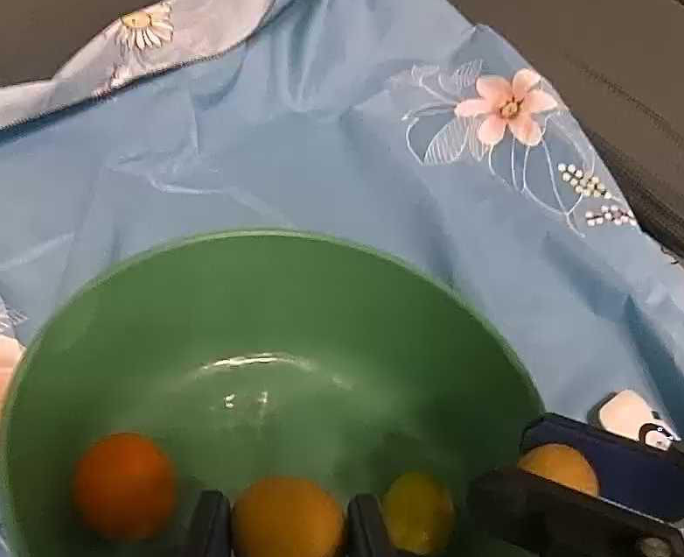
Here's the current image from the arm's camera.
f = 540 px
I want to know how far the orange at (125, 486) is from the camera. In cm, please. A rough figure will do.

Approx. 18 cm.

What is the true 3D distance from the orange at (125, 486) to the small yellow-green fruit at (421, 510) in cm? A rough figure will do.

Approx. 12 cm.

Distance from camera: which is greater, the yellow-brown fruit at (289, 530) or the bowl at (294, 293)?

The bowl.

